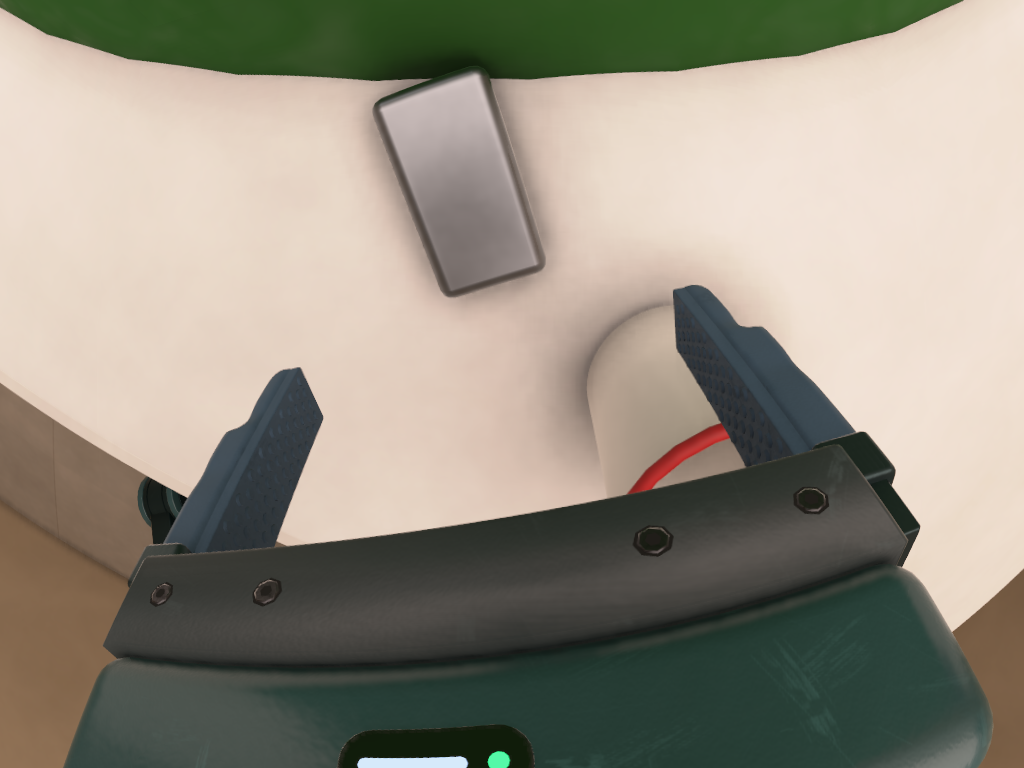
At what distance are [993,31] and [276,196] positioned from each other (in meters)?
0.42

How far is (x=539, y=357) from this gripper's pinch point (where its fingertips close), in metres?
0.13

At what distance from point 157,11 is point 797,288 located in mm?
337

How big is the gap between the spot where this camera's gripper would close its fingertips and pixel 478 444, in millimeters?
160

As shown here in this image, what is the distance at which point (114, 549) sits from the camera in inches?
58.74

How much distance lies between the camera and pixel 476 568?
2.38 inches

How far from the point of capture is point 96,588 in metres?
1.46

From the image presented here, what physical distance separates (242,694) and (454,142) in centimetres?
19.8

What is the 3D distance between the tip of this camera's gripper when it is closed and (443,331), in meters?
0.12

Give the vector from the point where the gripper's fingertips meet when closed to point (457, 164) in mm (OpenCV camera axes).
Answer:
(-15, -81, 48)

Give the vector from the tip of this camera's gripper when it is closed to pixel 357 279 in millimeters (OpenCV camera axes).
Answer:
(-69, -43, 97)

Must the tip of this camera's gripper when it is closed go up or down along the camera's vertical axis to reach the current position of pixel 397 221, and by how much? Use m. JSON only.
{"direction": "up", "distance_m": 0.068}

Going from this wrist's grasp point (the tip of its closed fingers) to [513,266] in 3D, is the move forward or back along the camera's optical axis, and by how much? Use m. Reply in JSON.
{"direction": "forward", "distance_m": 0.073}

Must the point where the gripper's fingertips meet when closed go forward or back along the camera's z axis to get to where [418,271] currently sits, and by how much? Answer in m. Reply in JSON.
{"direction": "forward", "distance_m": 0.097}

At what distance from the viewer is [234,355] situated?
0.27 m

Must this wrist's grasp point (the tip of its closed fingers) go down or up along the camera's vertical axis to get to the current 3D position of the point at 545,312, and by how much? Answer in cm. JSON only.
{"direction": "up", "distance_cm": 2.8}

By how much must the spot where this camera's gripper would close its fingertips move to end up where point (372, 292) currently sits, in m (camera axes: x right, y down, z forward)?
(-0.062, -0.037, 0.101)

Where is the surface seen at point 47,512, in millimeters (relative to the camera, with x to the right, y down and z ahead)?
(-1741, 482, 1400)

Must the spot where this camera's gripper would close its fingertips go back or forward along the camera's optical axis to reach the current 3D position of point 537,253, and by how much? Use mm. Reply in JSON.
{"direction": "forward", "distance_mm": 71}

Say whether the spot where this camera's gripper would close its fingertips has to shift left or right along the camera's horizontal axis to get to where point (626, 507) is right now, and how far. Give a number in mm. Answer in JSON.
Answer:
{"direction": "right", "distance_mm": 22}
